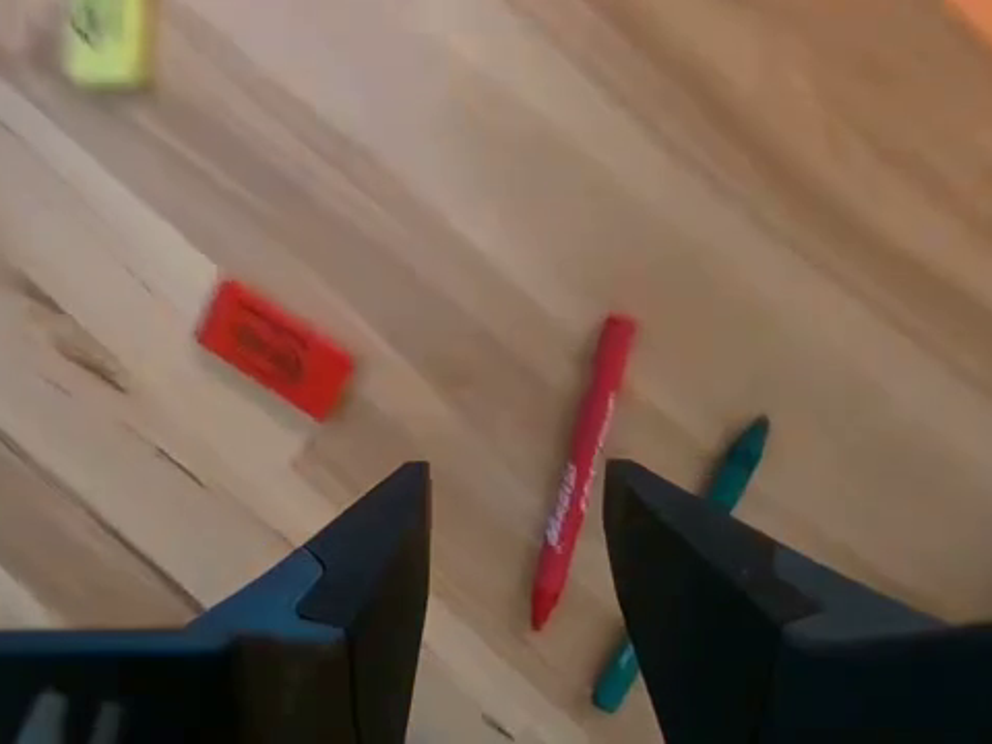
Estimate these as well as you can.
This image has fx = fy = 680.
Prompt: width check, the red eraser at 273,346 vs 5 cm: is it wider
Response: No

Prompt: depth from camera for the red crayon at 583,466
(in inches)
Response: 6.9 in

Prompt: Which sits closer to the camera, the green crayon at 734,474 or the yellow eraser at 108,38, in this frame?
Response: The green crayon

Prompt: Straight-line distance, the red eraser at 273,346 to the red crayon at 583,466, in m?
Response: 0.092 m

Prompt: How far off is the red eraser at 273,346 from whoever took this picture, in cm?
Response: 19.1 cm

